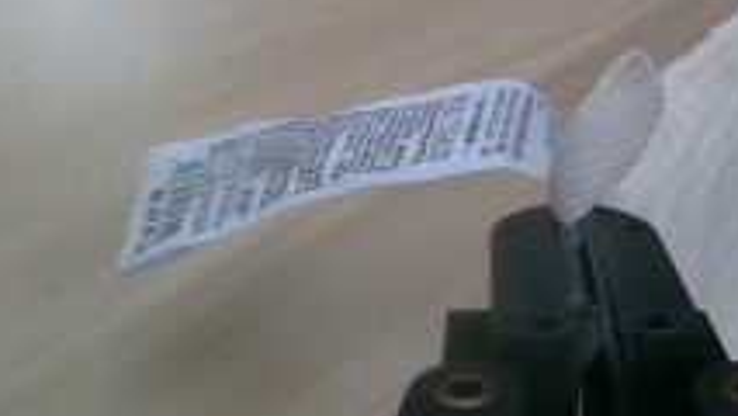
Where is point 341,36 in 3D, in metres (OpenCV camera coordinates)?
(-0.008, -0.055, 0.247)

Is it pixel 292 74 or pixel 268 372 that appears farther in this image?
pixel 292 74

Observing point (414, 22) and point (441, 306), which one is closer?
point (441, 306)

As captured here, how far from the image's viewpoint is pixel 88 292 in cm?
18.4

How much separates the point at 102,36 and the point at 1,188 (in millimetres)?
58

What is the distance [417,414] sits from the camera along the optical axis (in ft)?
0.223

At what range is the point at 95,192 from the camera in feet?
0.658

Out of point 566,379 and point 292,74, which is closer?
point 566,379

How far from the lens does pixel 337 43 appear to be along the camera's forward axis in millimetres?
244

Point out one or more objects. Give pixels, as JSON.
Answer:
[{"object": "white care label", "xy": [334, 161]}]

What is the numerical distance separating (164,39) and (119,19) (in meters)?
0.015

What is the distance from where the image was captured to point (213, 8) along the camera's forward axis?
0.247m

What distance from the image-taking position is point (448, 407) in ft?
0.225

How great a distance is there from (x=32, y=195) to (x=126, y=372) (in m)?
0.054

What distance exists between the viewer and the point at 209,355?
6.97 inches

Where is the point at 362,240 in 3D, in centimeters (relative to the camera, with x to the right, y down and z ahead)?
(-0.1, 0.9, 20.0)

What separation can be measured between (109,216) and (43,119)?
37 millimetres

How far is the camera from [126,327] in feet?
0.588
